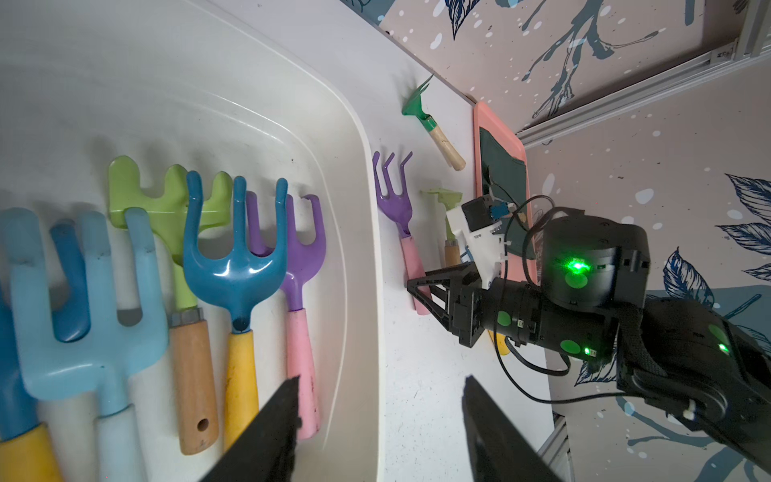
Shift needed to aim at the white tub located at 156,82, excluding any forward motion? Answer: left by 17.3 centimeters, up by 9.2 centimeters
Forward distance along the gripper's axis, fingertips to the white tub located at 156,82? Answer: approximately 17.4 centimeters
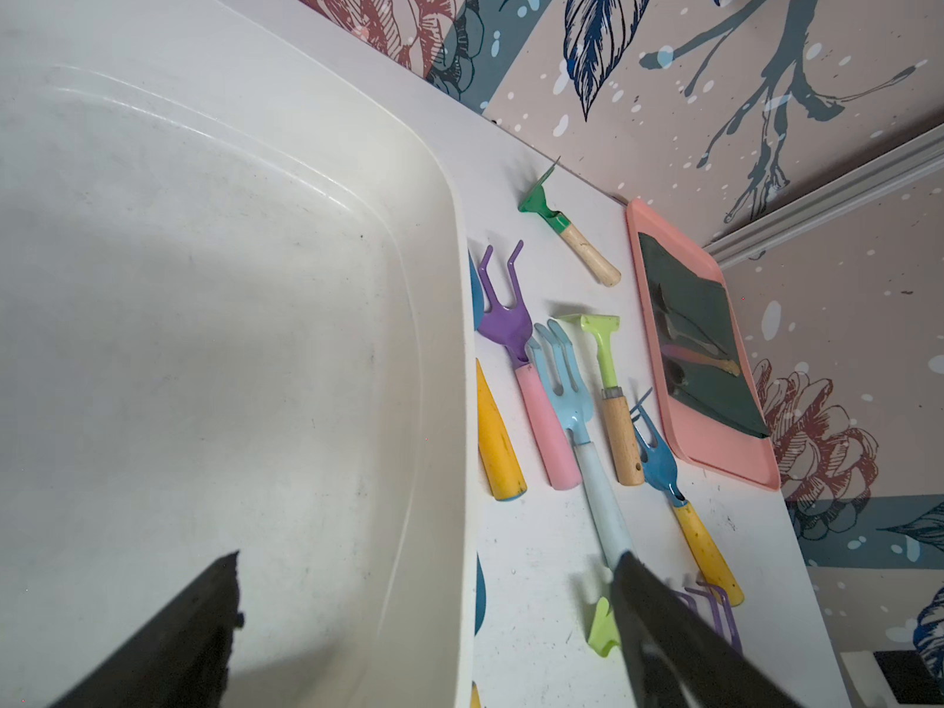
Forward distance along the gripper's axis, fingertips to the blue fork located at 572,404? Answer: approximately 24.5 centimeters
